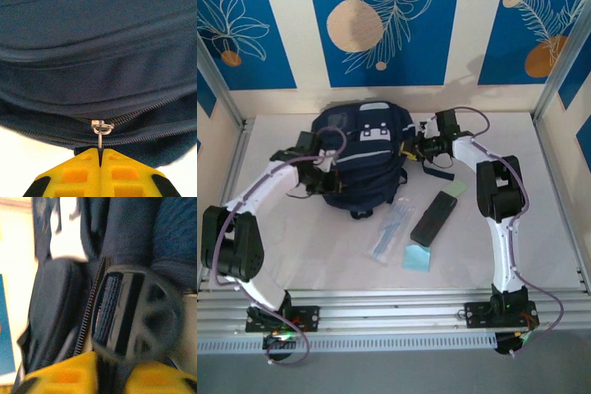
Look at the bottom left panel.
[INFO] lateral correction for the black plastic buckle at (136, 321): right
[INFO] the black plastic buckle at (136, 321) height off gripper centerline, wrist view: 3.0 centimeters up
